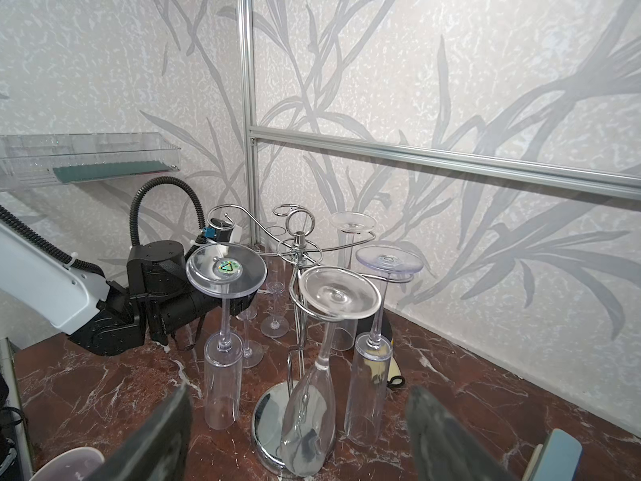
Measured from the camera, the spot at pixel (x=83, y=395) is 467 mm away.
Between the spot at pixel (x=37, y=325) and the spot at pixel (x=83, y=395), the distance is 287 mm.
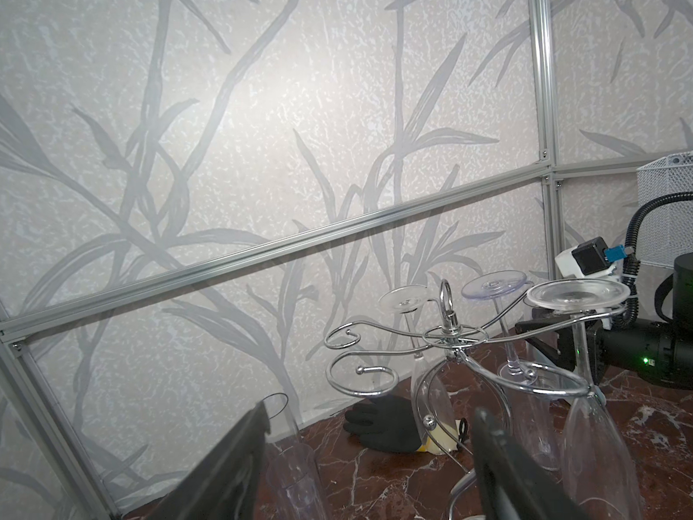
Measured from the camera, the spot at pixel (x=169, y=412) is 633 mm away.
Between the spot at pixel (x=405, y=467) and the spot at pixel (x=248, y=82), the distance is 724 mm.
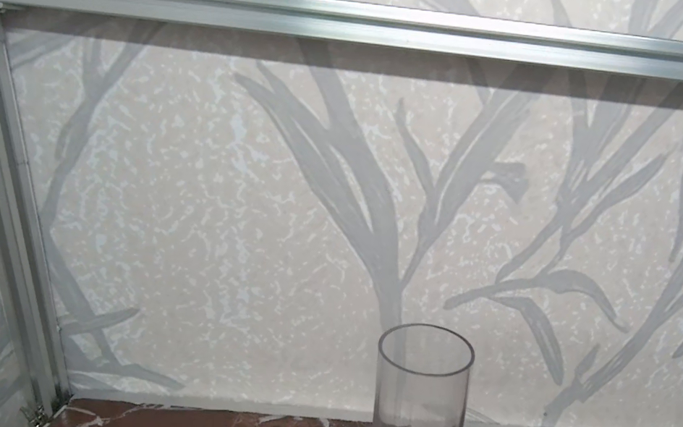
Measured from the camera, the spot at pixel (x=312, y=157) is 510 mm away.
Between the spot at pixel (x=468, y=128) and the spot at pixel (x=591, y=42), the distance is 127 mm.
